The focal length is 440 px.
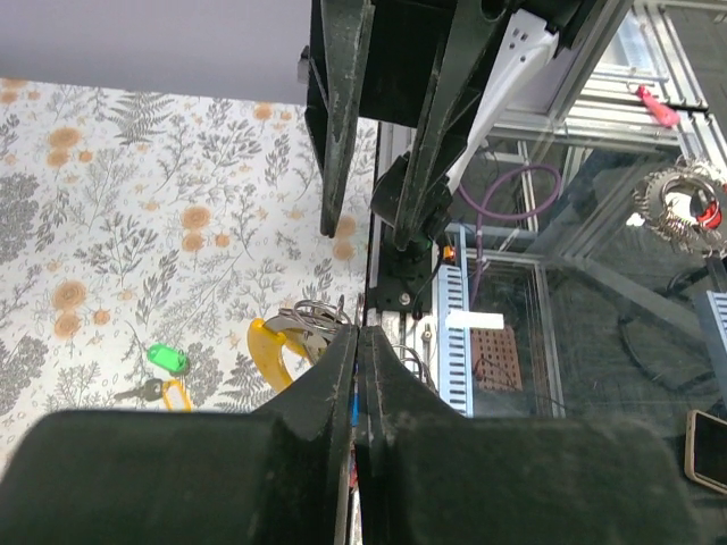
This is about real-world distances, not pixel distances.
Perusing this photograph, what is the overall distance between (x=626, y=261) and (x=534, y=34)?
1.139 ft

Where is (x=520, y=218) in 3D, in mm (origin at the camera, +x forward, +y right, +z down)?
(647, 227, -88)

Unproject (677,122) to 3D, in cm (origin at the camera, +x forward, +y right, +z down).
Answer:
(77.7, 55.4, -27.9)

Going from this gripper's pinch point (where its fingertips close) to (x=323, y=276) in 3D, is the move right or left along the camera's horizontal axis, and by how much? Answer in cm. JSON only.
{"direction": "left", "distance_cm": 5.2}

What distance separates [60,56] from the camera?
0.733m

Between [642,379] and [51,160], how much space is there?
0.863m

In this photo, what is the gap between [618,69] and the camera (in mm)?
839

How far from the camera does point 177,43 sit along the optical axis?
27.81 inches

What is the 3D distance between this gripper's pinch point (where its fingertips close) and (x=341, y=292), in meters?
0.421

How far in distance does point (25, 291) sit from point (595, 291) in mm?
736

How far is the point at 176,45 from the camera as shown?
0.710 m

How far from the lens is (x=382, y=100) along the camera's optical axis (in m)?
0.189

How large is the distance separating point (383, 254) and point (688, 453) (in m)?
0.421

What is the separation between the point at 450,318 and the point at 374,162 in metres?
0.275

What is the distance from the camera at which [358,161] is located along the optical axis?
0.679 meters

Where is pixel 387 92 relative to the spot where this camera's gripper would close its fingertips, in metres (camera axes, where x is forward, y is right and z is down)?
(0.037, 0.013, -0.097)

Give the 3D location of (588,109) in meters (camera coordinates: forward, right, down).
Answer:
(0.778, 0.396, -0.301)

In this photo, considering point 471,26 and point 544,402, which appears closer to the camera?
point 471,26

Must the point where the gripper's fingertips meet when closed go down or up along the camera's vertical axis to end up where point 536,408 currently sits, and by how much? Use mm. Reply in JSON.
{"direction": "down", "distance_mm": 133}

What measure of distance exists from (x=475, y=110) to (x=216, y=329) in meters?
0.438

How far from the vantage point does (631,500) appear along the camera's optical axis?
0.098ft

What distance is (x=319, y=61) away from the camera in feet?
0.569

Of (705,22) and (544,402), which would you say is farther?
(705,22)

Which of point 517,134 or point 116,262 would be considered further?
point 517,134

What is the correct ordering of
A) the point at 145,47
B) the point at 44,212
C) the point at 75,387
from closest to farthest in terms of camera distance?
the point at 75,387
the point at 44,212
the point at 145,47

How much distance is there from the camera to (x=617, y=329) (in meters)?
0.570

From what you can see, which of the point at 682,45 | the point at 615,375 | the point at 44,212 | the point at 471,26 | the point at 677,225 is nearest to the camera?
the point at 471,26
